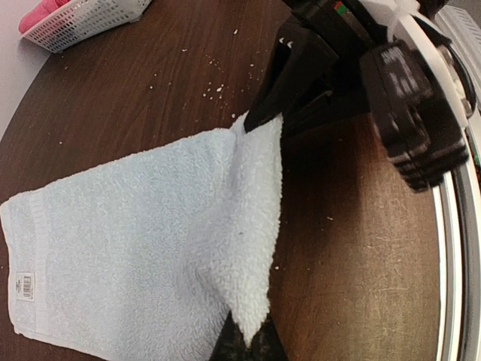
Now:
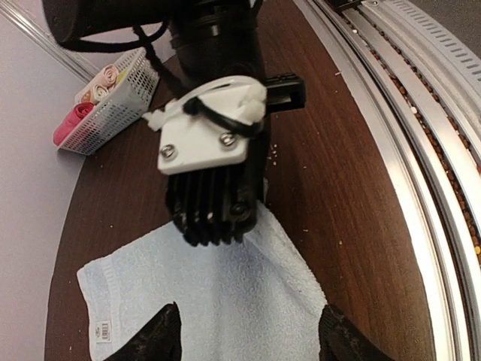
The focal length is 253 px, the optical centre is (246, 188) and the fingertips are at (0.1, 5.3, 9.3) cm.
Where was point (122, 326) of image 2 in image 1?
[49, 284]
